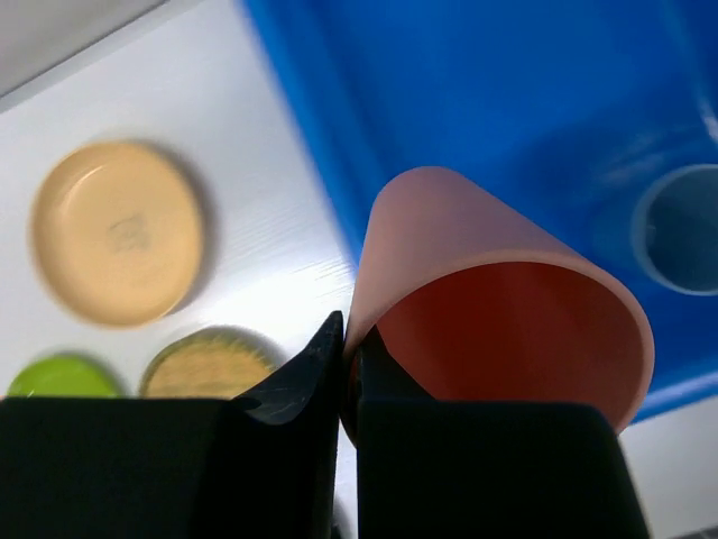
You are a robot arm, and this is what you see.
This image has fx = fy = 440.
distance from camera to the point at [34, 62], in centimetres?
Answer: 48.7 cm.
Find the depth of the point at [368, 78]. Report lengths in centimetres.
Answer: 44.1 cm.
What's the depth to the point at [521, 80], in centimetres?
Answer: 42.1 cm.
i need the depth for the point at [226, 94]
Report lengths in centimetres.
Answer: 46.3 cm.
